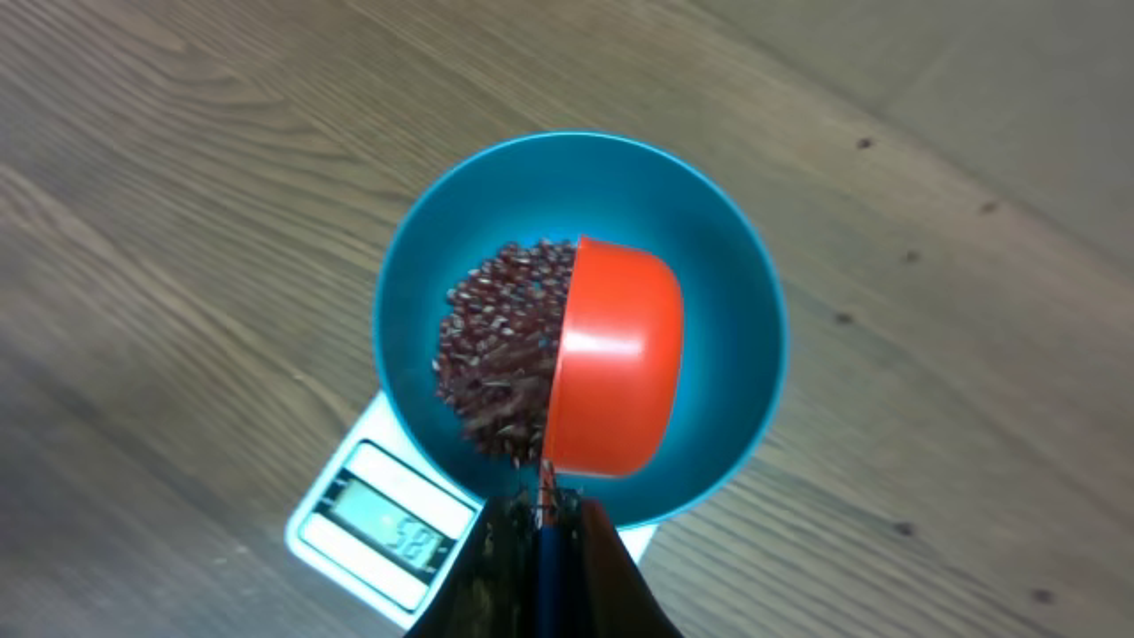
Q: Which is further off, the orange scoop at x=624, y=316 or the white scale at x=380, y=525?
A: The white scale, it's more distant.
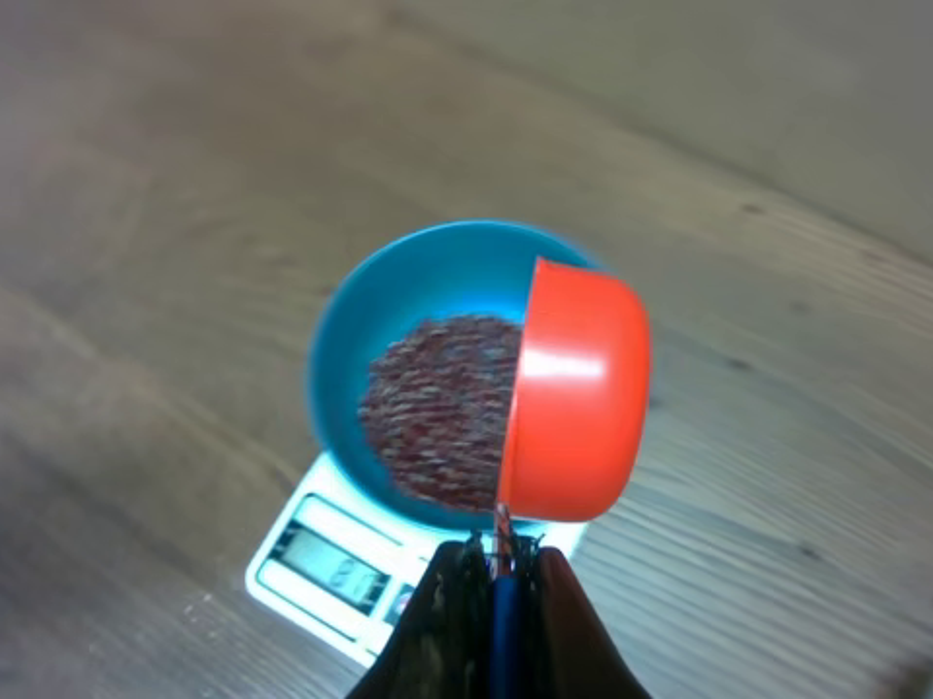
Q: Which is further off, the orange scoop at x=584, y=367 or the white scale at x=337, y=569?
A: The white scale, it's more distant.
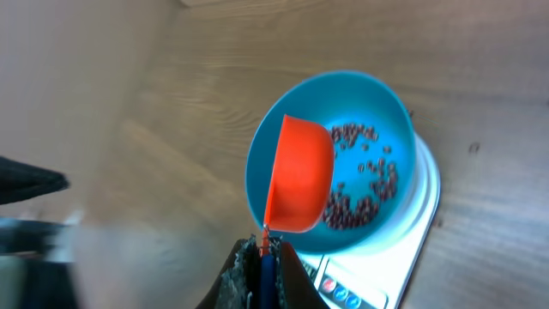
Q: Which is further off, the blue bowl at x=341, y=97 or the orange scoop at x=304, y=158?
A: The blue bowl, it's more distant.
